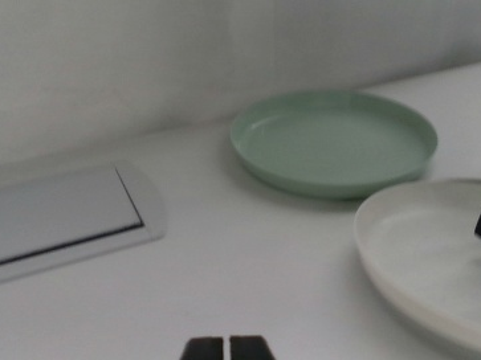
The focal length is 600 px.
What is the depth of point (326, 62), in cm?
63.8
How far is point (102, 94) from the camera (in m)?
0.537
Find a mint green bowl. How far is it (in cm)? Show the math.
Position in the image: (331, 144)
Edges: (232, 144), (436, 144)
Size in pixels = 436 - 232 = 204 px
Physical size ~ 17.3 cm
Distance from the camera = focal length * physical size / size in pixels = 600 * 17.3 / 204 = 50.9 cm
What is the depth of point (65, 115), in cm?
53.0
